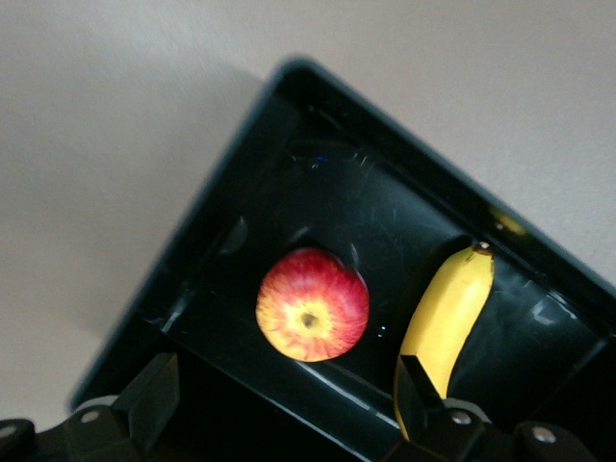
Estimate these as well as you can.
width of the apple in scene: 72 millimeters
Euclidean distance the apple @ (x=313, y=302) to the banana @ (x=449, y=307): 98 millimeters
